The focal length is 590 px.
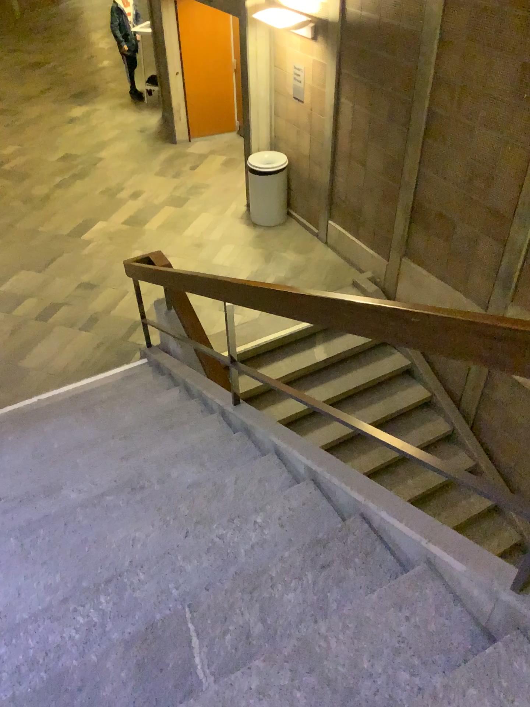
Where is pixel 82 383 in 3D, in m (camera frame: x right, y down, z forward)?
(-1.46, 0.31, 4.72)

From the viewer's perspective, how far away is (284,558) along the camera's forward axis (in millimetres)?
2082

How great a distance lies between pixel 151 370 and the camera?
15.2ft

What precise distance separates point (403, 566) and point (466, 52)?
11.8ft

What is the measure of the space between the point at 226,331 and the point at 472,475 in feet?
5.12

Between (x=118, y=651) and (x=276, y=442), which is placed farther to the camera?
(x=276, y=442)

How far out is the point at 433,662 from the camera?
5.21 feet

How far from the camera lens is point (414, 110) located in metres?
4.68

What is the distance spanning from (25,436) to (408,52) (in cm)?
398

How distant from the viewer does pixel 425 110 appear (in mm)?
4555

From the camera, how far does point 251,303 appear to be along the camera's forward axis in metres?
2.40

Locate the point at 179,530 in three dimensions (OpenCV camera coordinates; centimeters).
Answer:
(-35, 75, 240)

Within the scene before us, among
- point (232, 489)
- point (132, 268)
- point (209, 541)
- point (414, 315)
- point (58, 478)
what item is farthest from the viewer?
point (132, 268)

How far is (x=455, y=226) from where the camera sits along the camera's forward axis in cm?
472

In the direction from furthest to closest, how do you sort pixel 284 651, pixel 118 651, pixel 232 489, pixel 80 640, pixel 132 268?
pixel 132 268 → pixel 232 489 → pixel 80 640 → pixel 118 651 → pixel 284 651

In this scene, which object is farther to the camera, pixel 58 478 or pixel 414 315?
pixel 58 478

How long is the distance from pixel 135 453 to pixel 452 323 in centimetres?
224

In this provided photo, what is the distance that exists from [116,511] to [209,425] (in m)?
0.80

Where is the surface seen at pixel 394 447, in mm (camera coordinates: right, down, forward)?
(413, 320, 1846)

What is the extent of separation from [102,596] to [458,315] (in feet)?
5.18

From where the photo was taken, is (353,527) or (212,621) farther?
(353,527)

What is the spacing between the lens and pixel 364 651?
5.31 feet

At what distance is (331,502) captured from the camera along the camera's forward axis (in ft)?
7.39
